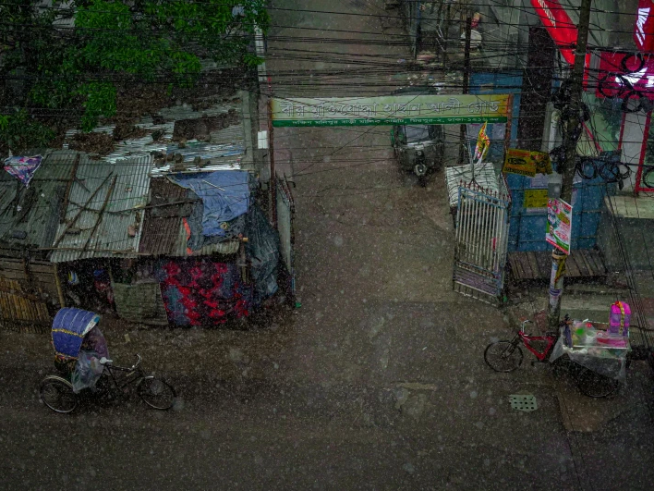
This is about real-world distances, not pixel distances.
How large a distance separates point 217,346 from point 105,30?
659 cm

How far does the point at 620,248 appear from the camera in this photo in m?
14.9

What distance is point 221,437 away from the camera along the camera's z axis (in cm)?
1188

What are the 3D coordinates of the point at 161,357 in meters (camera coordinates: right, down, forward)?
(-3.22, 2.17, 13.74)

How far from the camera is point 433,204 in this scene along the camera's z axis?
59.9 ft

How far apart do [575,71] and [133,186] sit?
8642 mm

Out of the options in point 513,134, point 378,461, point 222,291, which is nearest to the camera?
point 378,461

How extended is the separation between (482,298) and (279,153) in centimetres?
832

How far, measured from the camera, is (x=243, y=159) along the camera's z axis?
14914 millimetres

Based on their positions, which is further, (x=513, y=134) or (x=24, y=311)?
(x=513, y=134)

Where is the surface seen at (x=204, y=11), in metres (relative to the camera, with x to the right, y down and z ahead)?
(-2.53, -4.82, 14.57)

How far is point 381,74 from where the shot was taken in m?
22.6

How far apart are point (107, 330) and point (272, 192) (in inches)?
173

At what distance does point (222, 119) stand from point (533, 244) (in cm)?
751

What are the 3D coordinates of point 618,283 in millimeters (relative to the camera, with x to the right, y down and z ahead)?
(6190, 804, 14853)

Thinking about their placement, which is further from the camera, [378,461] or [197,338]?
[197,338]

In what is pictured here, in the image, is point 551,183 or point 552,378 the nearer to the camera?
point 552,378

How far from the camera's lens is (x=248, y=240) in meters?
13.8

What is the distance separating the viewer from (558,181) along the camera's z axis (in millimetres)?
15006

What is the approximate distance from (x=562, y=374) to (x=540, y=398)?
0.74 meters

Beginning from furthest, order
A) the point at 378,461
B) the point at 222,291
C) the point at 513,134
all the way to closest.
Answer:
the point at 513,134, the point at 222,291, the point at 378,461

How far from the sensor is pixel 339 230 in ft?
57.1

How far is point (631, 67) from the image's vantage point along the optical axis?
13809mm
